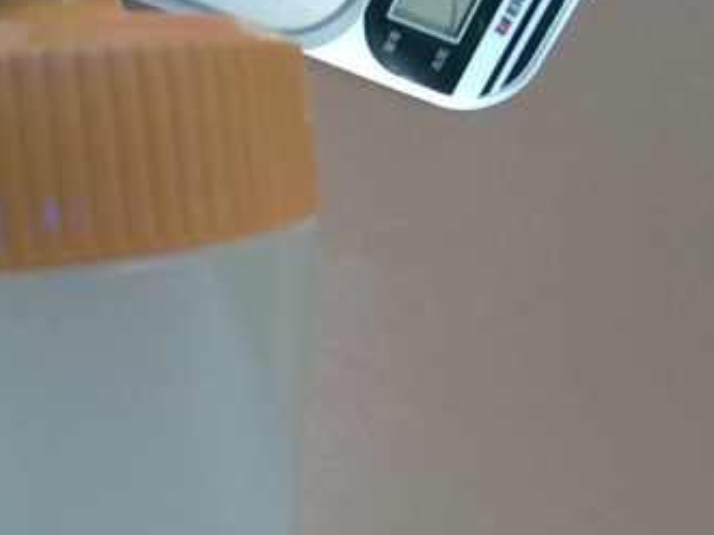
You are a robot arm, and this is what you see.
Which is farther from the spot the photo was taken from, point x=350, y=91 or the whitish bottle at x=95, y=495?
Answer:
point x=350, y=91
please estimate depth for point x=91, y=322
Report lengths in m. Leave out the unit.
Answer:
0.08
Looking at this photo, what's the depth of point x=555, y=352, in m? Leave out the unit.
Answer:
0.32
